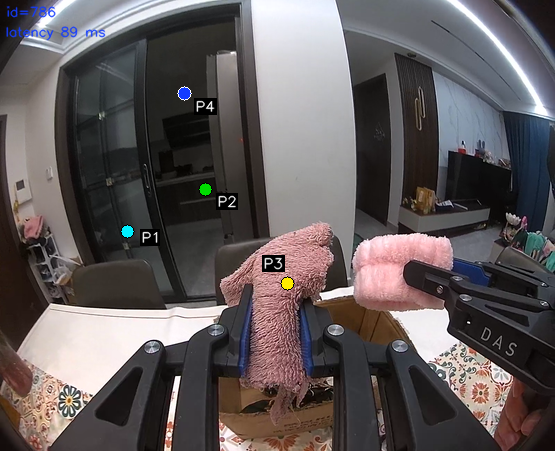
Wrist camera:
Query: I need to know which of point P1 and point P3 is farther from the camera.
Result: Point P1.
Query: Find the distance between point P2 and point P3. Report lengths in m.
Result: Roughly 3.20 meters.
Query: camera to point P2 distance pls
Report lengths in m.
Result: Roughly 3.04 meters.
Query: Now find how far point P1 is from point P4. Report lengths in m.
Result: Roughly 2.48 meters.
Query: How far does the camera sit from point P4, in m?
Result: Roughly 2.52 meters.
